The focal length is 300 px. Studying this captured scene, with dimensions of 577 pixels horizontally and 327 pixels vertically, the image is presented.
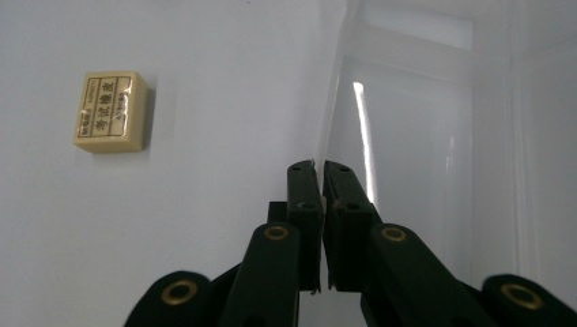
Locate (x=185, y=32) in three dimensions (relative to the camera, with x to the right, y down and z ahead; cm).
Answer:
(-5.1, -6.6, 14.8)

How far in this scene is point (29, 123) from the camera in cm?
13.2

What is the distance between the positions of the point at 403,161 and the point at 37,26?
0.609ft

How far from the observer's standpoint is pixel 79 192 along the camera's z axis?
0.123 m

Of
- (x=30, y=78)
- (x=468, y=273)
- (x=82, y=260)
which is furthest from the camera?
(x=30, y=78)

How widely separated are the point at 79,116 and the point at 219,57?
0.065m

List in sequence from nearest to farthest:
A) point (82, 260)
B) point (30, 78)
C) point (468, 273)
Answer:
point (468, 273) → point (82, 260) → point (30, 78)

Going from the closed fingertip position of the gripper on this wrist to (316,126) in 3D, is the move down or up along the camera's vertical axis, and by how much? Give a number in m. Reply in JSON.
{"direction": "up", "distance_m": 0.023}

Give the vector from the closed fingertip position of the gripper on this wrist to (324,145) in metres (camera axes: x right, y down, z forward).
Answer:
(0.005, -0.014, 0.003)

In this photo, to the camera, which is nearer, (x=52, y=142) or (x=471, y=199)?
(x=471, y=199)

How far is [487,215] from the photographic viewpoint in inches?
3.84

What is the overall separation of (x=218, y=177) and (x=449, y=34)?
0.127 metres

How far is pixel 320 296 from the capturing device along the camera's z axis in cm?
9.0

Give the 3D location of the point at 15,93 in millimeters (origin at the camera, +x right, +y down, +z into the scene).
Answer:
(-126, -32, 136)

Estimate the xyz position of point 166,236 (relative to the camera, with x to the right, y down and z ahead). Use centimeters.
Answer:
(-4.8, 2.9, 11.8)

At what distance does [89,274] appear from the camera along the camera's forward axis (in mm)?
113

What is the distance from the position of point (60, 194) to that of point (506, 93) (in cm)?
18.9

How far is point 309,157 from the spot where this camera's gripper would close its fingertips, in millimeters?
11

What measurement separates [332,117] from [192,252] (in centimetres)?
8.1

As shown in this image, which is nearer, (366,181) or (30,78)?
(366,181)

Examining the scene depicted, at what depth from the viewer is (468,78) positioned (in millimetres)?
126

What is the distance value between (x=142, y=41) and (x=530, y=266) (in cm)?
18.3

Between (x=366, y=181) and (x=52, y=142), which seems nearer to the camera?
(x=366, y=181)

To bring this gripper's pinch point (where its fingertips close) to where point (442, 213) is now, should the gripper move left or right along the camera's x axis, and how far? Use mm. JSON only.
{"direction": "right", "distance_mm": 43}

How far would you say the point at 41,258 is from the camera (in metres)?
0.115

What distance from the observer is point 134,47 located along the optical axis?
0.475 feet

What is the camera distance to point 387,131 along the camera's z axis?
11.4cm
